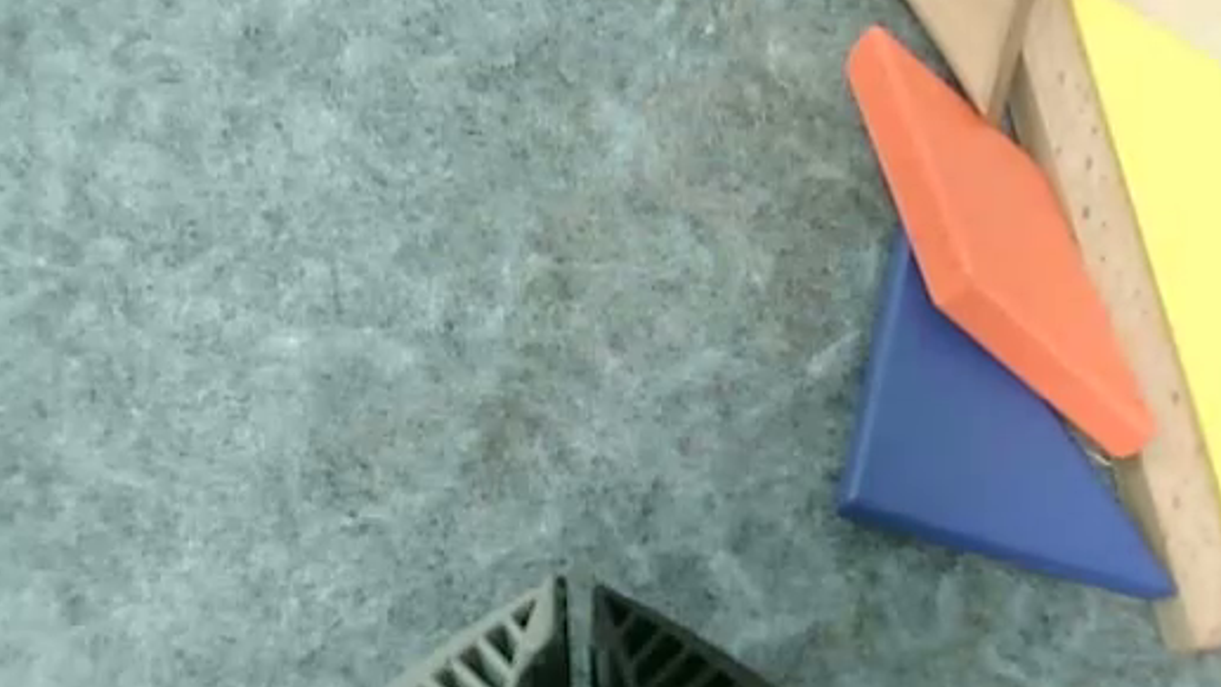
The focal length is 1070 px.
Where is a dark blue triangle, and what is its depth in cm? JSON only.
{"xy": [976, 452], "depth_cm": 14.1}
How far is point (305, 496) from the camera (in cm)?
14.0
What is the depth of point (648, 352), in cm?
14.6
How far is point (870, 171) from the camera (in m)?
0.154
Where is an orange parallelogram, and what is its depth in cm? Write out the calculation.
Pixel: (995, 239)
Edges: (904, 46), (1070, 422)
Apparent size = sqrt((1070 - 904)**2 + (422 - 46)**2) = 411 px
Actual size ~ 5.9 cm
Distance = focal length * actual size / apparent size = 1070 * 5.9 / 411 = 15.4 cm
